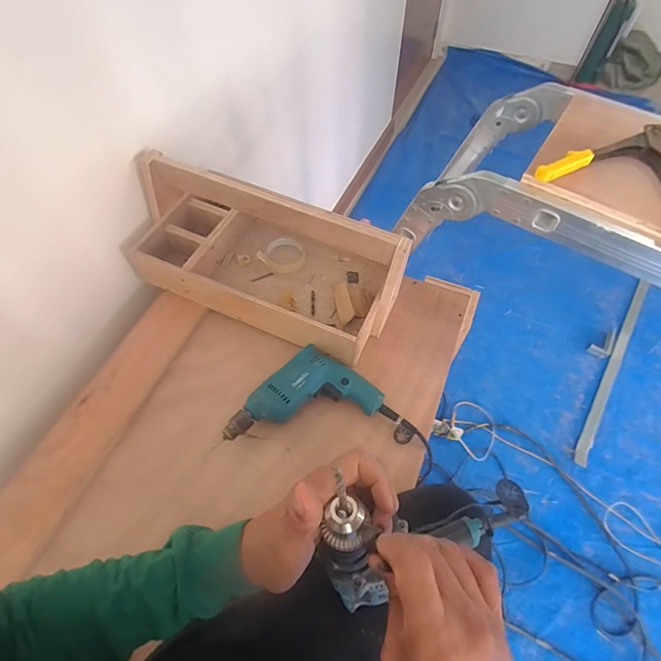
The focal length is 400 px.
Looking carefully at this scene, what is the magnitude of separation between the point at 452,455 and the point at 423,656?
3.769 feet

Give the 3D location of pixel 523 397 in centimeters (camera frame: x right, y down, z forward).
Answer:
(69.2, 23.8, 142.1)

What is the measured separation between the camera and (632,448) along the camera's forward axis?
4.340ft

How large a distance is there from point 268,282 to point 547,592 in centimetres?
116.8

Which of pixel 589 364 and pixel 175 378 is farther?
pixel 589 364

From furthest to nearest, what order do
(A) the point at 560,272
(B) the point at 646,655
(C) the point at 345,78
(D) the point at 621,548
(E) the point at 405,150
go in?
(E) the point at 405,150 > (A) the point at 560,272 > (C) the point at 345,78 > (D) the point at 621,548 > (B) the point at 646,655

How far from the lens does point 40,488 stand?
0.619m

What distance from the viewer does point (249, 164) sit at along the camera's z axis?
106.3 centimetres

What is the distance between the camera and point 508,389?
1.441 m

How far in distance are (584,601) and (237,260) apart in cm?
129.3

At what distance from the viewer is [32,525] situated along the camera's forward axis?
1.923 feet

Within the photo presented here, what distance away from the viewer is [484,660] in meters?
0.232

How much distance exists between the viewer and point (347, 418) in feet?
2.274

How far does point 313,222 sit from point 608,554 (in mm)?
1312

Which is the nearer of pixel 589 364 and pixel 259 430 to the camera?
pixel 259 430

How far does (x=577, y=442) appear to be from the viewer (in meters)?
1.337

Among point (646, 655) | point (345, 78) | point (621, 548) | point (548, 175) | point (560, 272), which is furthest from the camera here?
point (560, 272)

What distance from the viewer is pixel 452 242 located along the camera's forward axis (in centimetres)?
178.4

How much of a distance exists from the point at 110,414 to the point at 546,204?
0.784 m

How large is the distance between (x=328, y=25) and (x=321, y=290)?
0.876m

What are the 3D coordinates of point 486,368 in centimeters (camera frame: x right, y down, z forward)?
(58.5, 14.4, 149.1)

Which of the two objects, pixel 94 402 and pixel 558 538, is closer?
pixel 94 402

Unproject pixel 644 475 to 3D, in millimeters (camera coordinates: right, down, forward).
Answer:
(1009, 465, 1277)
